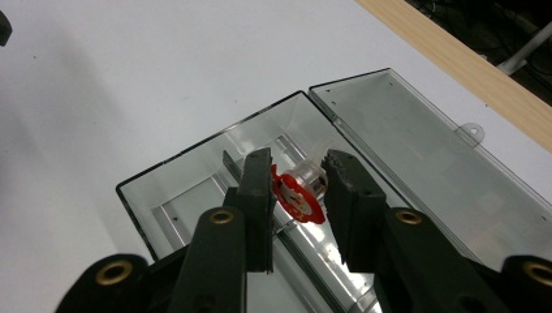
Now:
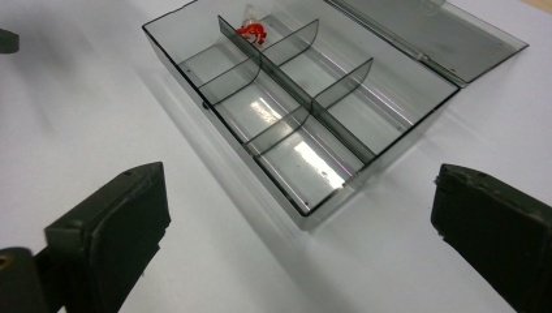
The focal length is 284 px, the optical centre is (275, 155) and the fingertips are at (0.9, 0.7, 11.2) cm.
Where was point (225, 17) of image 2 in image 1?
[231, 152]
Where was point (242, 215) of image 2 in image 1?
out of view
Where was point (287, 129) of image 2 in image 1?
out of view
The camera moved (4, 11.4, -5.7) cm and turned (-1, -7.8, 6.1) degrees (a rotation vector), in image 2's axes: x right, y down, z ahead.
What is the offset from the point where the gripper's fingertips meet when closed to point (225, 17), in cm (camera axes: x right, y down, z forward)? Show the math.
In image 1: (231, 152)
Lens distortion: small
With the camera's turn undone = (231, 152) rotated by (1, 7.8, -6.1) degrees = (270, 150)
Shift in y = 150 − 17 = 133 px
Pixels from centre = 150 − 155 = -5 px
Depth = (focal length × move down − pixels from centre × move ahead) ÷ shift = (284 × 11.4 − (-5) × (-5.7)) ÷ 133 = (3237.6 − 28.5) ÷ 133 = 3209.1 ÷ 133 = 24.1 cm
Right of the camera = (x − centre x) × depth ÷ focal length = (225 − 275) × 24.1 ÷ 284 = -4.2 cm
Down from the camera = (y − centre y) × depth ÷ focal length = (17 − 155) × 24.1 ÷ 284 = -11.7 cm
From the fingertips = (right, down, depth) − fingertips = (-4.2, -11.7, 24.1) − (0.9, 0.7, 11.2) = (-5.1, -12.4, 12.9) cm
Between the fingers? no
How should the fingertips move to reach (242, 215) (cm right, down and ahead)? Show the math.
In image 1: out of view, so can't triangulate
Depth ≈ 18.0 cm
Right of the camera = (x − centre x) × depth ÷ focal length = (242 − 275) × 18.0 ÷ 284 = -2.1 cm
Down from the camera = (y − centre y) × depth ÷ focal length = (215 − 155) × 18.0 ÷ 284 = 3.8 cm
From the fingertips = (right, down, depth) − fingertips = (-2.1, 3.8, 18.0) − (0.9, 0.7, 11.2) = (-3.0, 3.1, 6.8) cm
Between the fingers? no
